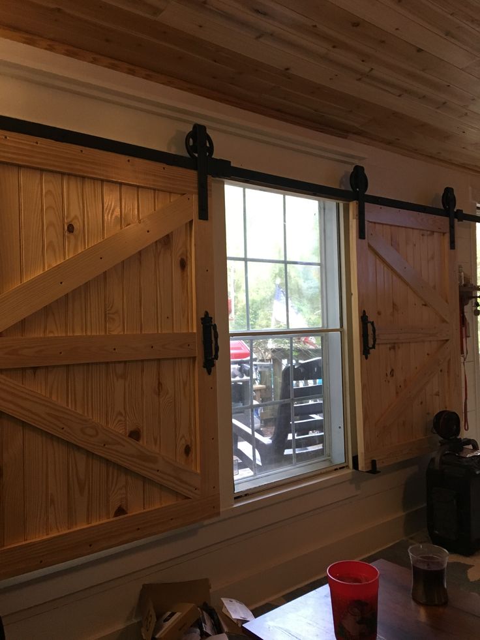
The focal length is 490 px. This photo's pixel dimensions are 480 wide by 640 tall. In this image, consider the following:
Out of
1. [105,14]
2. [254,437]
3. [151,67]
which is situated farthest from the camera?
[254,437]

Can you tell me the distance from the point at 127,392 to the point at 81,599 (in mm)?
896

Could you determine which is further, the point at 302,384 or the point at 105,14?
the point at 302,384

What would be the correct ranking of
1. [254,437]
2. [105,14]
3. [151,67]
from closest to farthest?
[105,14]
[151,67]
[254,437]

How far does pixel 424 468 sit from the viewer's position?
371 cm

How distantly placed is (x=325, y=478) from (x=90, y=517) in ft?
4.85

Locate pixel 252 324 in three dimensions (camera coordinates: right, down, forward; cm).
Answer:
(7, 3, 289)

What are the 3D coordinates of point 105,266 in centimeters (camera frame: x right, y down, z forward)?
(-56, -22, 206)

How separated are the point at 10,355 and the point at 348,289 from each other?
205 centimetres

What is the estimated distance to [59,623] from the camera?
2045 mm

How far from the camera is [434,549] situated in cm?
142

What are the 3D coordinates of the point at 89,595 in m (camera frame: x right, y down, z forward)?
(-0.65, 1.18, 2.12)

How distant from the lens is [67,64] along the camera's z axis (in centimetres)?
213

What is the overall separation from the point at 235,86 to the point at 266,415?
6.04ft

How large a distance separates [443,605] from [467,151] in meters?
3.44

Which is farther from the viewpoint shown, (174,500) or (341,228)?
(341,228)

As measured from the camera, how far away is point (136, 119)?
2297 millimetres

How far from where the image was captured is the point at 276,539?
8.98ft

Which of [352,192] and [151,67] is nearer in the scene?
[151,67]

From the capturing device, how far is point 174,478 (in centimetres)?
221

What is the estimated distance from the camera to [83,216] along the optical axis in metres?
2.04

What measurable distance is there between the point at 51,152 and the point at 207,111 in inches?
33.9

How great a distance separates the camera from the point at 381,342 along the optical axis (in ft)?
10.5
